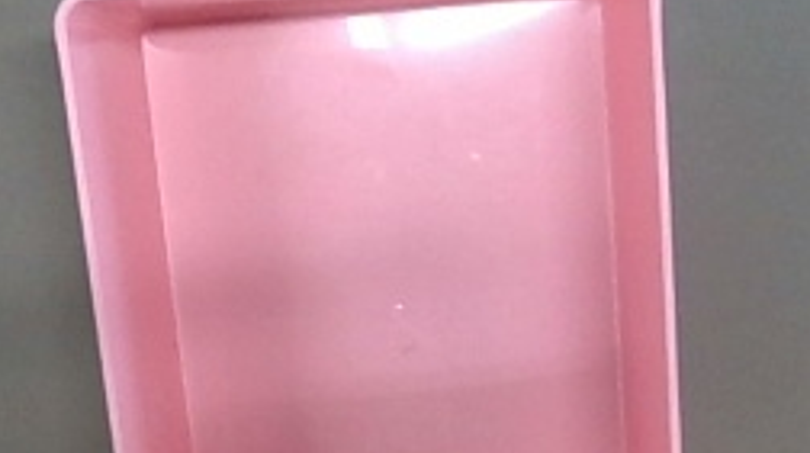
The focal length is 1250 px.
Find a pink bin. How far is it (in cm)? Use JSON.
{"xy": [390, 313], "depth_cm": 61.8}
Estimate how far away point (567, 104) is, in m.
0.596
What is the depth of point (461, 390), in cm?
62.6
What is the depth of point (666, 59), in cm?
59.2
